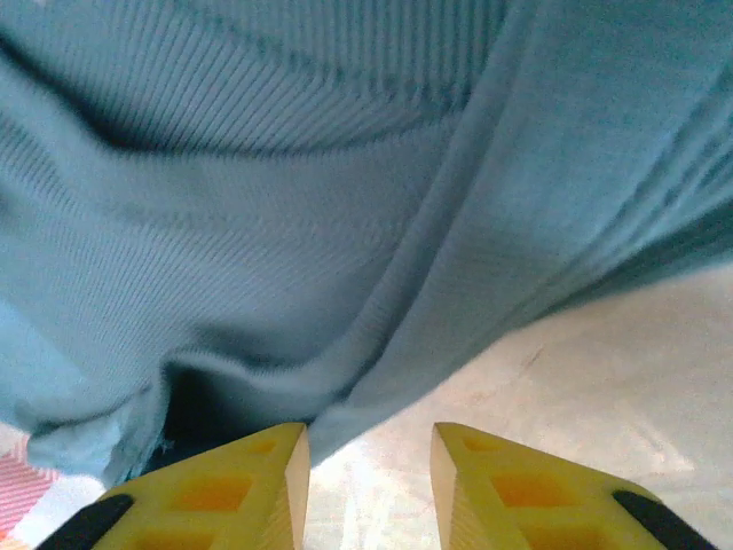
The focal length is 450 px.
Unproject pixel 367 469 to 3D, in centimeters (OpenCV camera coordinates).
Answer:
(0.2, 7.1, 16.6)

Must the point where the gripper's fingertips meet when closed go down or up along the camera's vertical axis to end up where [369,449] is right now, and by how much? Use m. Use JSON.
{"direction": "down", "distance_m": 0.025}

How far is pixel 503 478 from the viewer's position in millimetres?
70

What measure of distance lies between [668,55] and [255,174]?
0.070 m

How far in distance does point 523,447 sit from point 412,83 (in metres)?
0.064

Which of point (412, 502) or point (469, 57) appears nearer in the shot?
point (469, 57)

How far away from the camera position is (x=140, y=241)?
111 mm

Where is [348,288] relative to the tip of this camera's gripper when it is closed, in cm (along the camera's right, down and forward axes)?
(-0.4, -3.2, 1.3)

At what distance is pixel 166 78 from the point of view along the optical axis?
0.087 m

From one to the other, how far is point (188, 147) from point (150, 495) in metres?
0.067

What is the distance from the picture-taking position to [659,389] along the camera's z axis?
86 mm

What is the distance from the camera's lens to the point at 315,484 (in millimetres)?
200

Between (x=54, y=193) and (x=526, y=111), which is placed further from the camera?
(x=54, y=193)

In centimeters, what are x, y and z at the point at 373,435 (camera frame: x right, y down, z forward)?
(0.4, 5.2, 14.7)

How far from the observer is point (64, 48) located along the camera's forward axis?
0.301 feet

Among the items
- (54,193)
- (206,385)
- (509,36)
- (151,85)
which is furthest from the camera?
(206,385)

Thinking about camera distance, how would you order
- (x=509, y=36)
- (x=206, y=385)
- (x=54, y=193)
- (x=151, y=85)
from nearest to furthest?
(x=509, y=36) → (x=151, y=85) → (x=54, y=193) → (x=206, y=385)

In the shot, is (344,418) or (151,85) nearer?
(151,85)

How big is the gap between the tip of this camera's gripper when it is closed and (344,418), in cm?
4.4

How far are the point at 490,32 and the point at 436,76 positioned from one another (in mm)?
10

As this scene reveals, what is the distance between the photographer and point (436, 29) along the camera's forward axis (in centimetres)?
6.8

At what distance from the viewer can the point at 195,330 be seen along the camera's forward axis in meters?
0.131

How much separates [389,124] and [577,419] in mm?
77

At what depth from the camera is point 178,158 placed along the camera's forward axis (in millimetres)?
95

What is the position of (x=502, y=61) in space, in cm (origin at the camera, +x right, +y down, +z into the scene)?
(2.1, -3.2, 6.6)

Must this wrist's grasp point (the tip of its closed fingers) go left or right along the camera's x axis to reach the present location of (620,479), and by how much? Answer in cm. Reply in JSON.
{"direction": "right", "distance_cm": 3.7}
